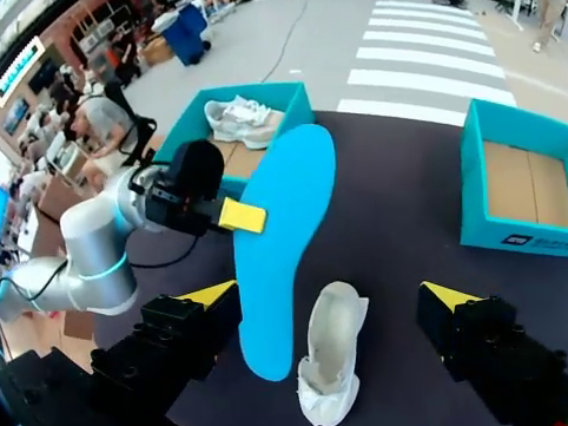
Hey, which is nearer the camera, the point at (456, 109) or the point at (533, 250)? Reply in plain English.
The closer one is the point at (533, 250).

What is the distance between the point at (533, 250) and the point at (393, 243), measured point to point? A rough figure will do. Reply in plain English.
Around 329 millimeters, point to point.

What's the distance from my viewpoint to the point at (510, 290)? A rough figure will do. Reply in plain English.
Estimated at 329 millimeters.

